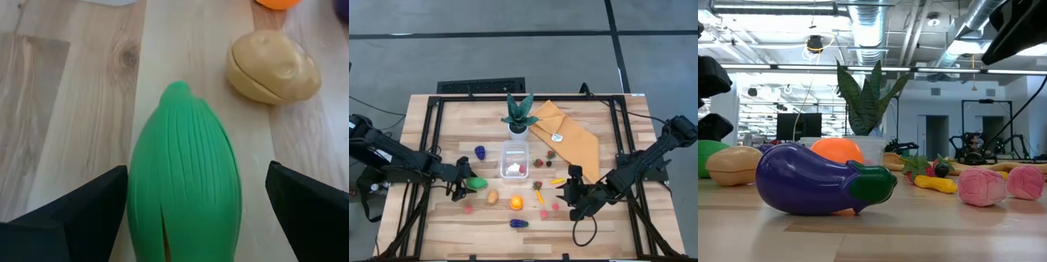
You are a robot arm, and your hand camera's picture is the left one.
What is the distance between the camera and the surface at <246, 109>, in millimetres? 157
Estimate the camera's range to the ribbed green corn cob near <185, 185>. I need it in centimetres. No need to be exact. 9
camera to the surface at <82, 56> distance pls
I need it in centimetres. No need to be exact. 15
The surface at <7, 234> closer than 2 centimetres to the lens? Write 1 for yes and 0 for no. 0
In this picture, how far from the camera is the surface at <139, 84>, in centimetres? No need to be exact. 15
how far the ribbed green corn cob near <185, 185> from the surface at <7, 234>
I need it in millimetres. 57
